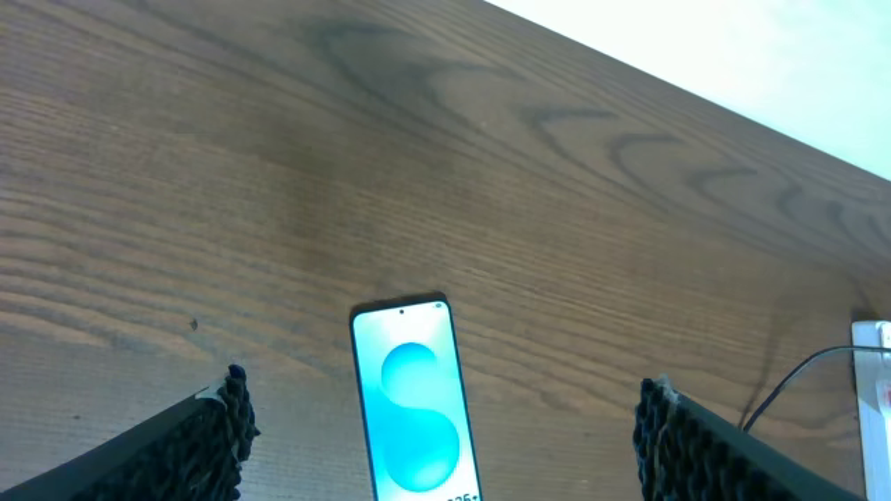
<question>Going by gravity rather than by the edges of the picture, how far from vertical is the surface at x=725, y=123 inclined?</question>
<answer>90 deg.</answer>
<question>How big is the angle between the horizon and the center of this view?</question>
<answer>67 deg.</answer>
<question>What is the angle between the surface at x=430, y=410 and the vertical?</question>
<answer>89 deg.</answer>
